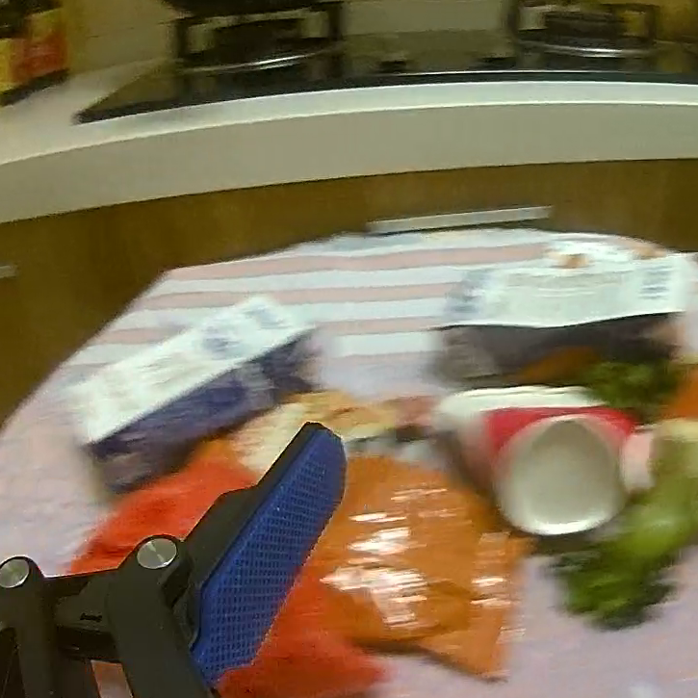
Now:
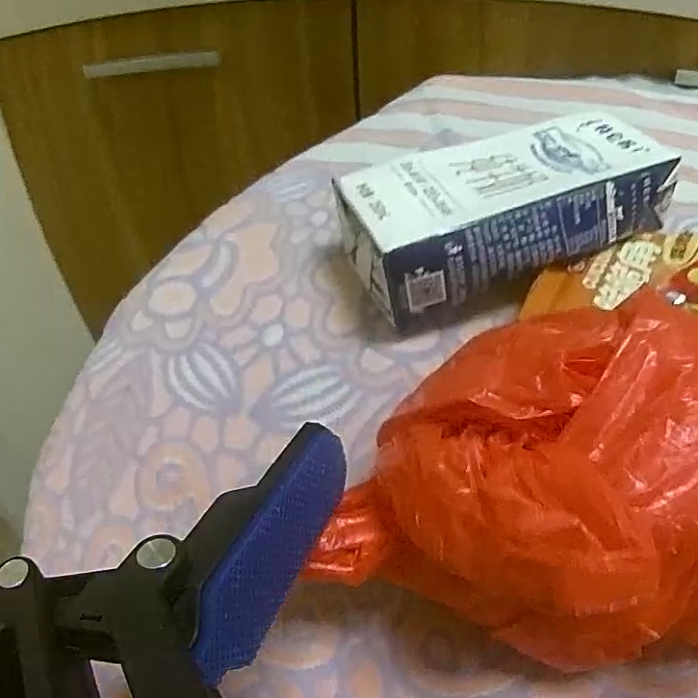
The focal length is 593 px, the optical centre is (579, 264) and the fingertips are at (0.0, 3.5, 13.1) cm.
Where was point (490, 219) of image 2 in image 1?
[161, 408]
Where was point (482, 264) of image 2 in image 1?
[157, 443]
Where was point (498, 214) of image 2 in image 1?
[166, 403]
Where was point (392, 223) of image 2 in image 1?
[97, 421]
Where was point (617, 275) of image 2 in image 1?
[269, 435]
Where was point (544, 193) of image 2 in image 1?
[199, 381]
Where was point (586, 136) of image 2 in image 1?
[238, 322]
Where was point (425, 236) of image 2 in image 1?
[117, 428]
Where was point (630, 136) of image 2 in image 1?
[276, 314]
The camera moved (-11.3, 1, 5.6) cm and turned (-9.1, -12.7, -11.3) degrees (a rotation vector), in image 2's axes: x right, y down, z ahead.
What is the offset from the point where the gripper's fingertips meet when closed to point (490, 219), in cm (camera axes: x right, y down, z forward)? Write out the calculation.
Same point in image 1: (161, 408)
Lens distortion: too large to triangulate
Depth by eye ≈ 19.1 cm
Right of the camera = (x - centre x) · depth / focal length = (490 - 579) · 19.1 / 593 = -2.9 cm
Down from the camera = (y - centre y) · depth / focal length = (219 - 264) · 19.1 / 593 = -1.4 cm
From the fingertips = (right, down, depth) - fingertips = (-2.9, -1.4, 19.1) - (0.0, 3.5, 13.1) = (-2.9, -4.9, 6.0) cm
Between the fingers? no
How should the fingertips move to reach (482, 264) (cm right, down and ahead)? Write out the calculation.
Same point in image 1: (157, 443)
Lens distortion: too large to triangulate
Depth by eye ≈ 19.3 cm
Right of the camera = (x - centre x) · depth / focal length = (482 - 579) · 19.3 / 593 = -3.2 cm
Down from the camera = (y - centre y) · depth / focal length = (264 - 264) · 19.3 / 593 = 0.0 cm
From the fingertips = (right, down, depth) - fingertips = (-3.2, 0.0, 19.3) - (0.0, 3.5, 13.1) = (-3.2, -3.5, 6.2) cm
Between the fingers? no
